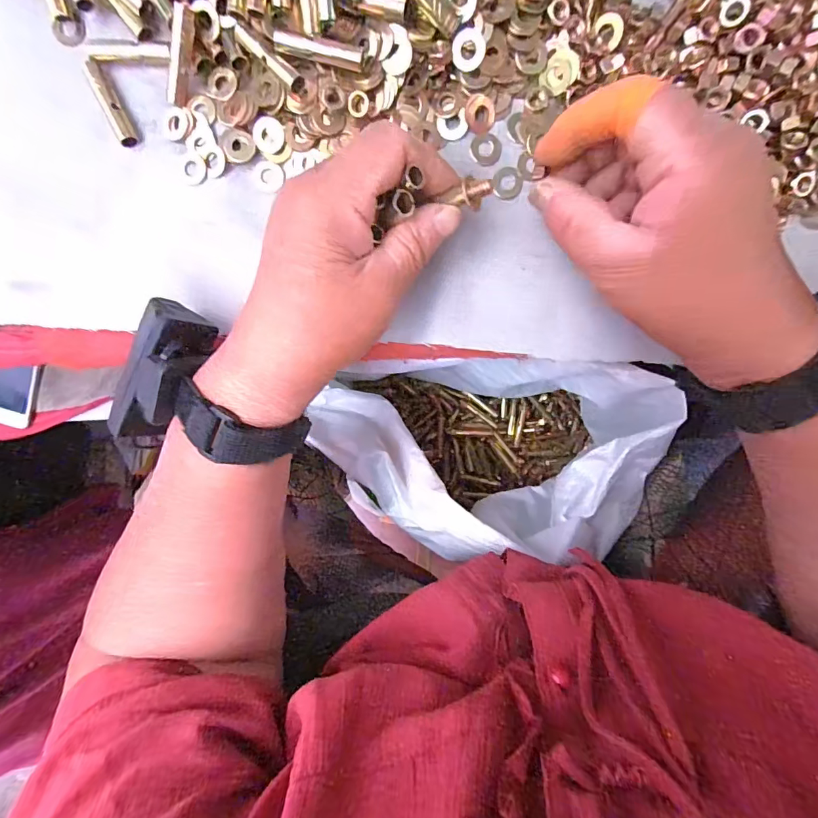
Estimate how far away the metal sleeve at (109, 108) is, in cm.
24.0
